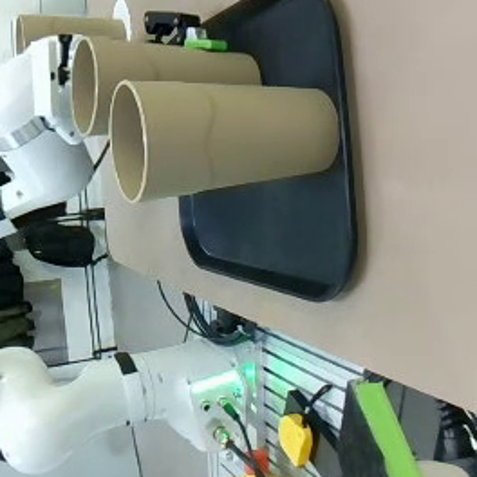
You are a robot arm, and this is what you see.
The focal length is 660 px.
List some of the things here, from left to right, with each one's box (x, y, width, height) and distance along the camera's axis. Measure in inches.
1. brown cardboard tube: [14, 14, 112, 40], 35.6 in
2. brown cardboard tube: [70, 38, 190, 98], 20.9 in
3. brown cardboard tube: [110, 81, 230, 121], 16.6 in
4. yellow plug: [278, 414, 36, 54], 32.1 in

